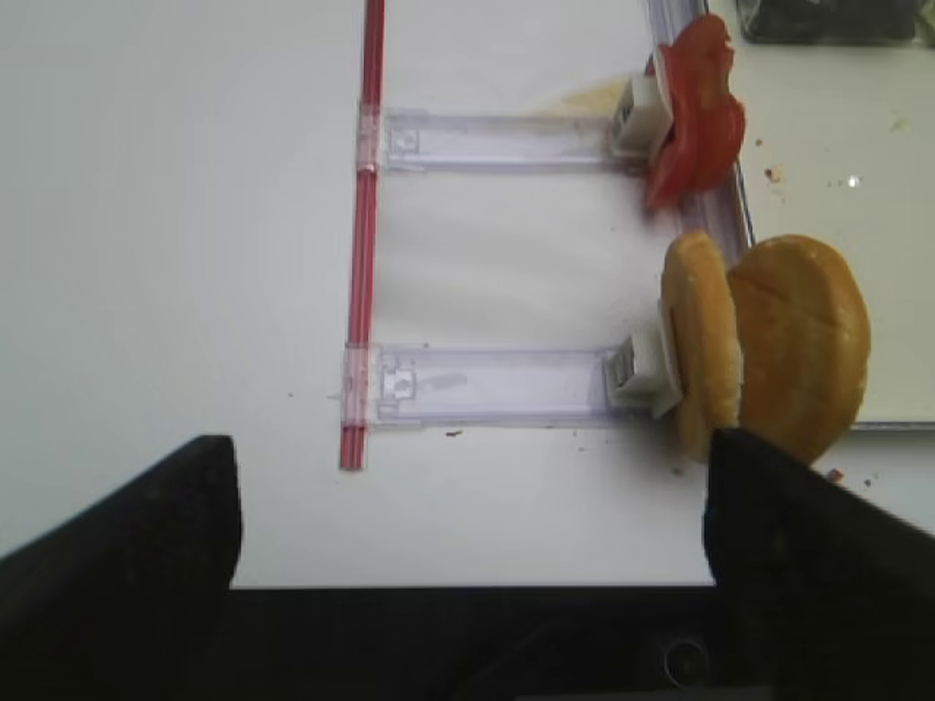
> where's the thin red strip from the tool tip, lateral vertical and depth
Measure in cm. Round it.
left: 5 cm, then up: 5 cm, then forward: 31 cm
